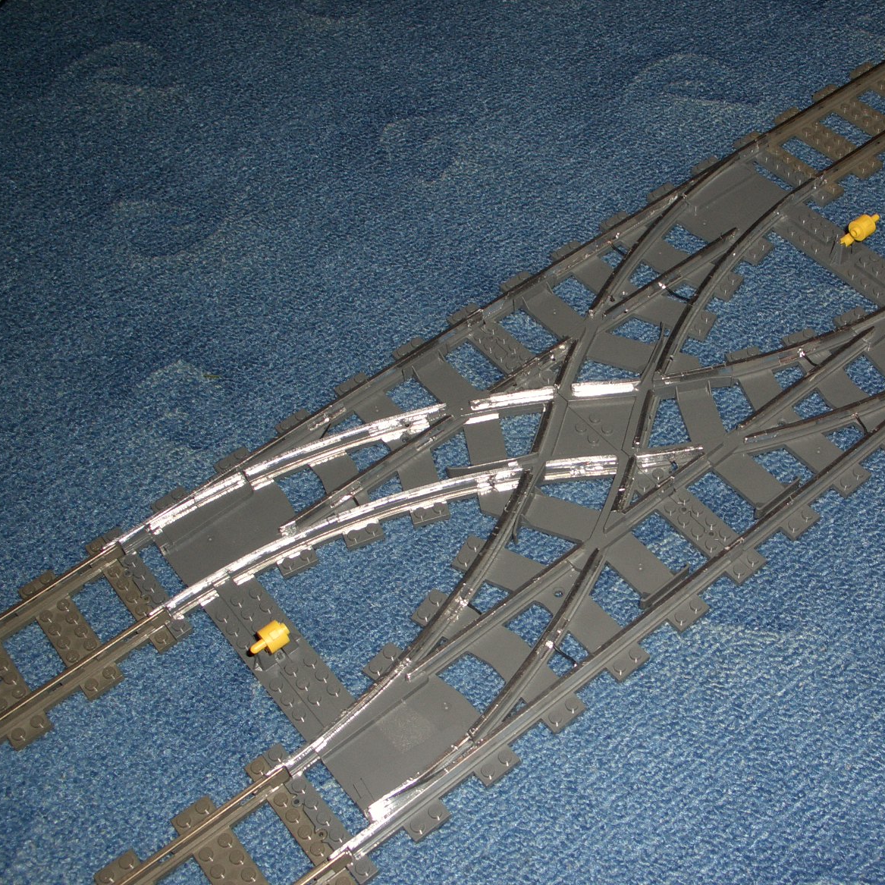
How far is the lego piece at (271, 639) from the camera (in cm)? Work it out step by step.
Edges: (249, 653), (287, 627)
Actual span ≈ 1.8 cm
Span in pixels = sqrt((287 - 249)^2 + (653 - 627)^2) = 46 px
Focal length ≈ 1160 px
Depth = focal length * actual span / span in pixels = 1160 * 1.8 / 46 = 45.4 cm
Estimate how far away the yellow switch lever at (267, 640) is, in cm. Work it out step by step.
Edges: (250, 654), (287, 626)
Actual span ≈ 1.8 cm
Span in pixels = sqrt((287 - 250)^2 + (654 - 626)^2) = 46 px
Depth = focal length * actual span / span in pixels = 1160 * 1.8 / 46 = 45.4 cm
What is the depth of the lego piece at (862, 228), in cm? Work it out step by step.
Edges: (839, 243), (879, 215)
Actual span ≈ 2.3 cm
Span in pixels = sqrt((879 - 839)^2 + (243 - 215)^2) = 49 px
Depth = focal length * actual span / span in pixels = 1160 * 2.3 / 49 = 54.4 cm
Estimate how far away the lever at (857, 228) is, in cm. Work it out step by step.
Edges: (839, 243), (879, 215)
Actual span ≈ 2.4 cm
Span in pixels = sqrt((879 - 839)^2 + (243 - 215)^2) = 49 px
Depth = focal length * actual span / span in pixels = 1160 * 2.4 / 49 = 56.8 cm
